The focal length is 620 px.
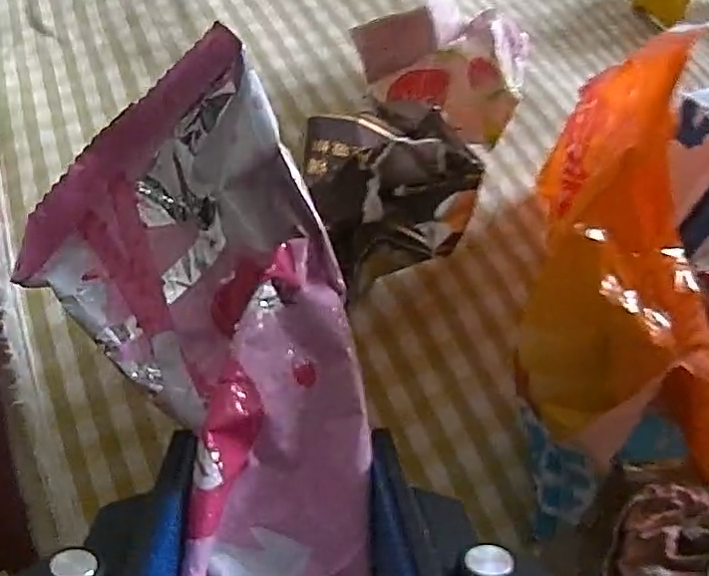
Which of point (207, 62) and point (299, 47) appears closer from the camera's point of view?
point (207, 62)

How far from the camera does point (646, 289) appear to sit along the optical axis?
121 mm

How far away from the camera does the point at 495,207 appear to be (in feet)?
0.666

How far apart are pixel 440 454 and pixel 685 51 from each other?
115 mm

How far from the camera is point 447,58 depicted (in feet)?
0.623

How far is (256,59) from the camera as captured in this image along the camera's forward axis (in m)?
0.222

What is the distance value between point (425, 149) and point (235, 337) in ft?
0.225

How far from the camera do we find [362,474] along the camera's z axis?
10.4 cm

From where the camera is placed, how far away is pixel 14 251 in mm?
168

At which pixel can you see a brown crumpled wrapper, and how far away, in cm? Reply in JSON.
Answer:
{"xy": [394, 192], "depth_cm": 15.3}

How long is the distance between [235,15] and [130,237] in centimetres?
15.7

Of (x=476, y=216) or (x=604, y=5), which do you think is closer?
(x=476, y=216)

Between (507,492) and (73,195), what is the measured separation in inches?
5.13

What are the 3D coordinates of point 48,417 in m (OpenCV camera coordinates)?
(-0.081, 0.035, 0.147)

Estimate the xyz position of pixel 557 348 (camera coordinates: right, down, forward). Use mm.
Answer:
(44, 13, 126)

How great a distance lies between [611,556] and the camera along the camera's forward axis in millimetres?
116

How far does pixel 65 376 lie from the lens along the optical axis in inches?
6.04

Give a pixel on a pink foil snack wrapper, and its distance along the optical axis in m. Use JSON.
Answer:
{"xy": [234, 347], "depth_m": 0.107}

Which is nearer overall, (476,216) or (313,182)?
(313,182)

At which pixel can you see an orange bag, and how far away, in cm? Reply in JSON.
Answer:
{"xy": [618, 287], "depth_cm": 11.7}
